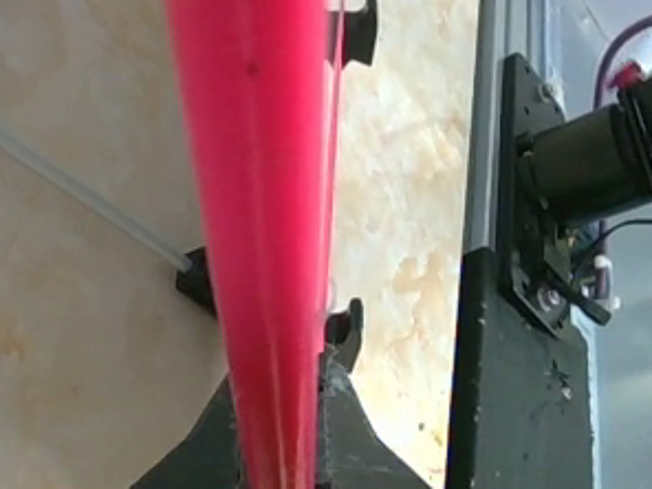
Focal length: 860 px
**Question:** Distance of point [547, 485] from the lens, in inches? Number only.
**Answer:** 17.0

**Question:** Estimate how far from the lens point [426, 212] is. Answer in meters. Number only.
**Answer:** 0.431

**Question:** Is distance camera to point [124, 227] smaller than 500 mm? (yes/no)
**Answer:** yes

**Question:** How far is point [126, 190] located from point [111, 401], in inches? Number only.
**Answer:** 2.7

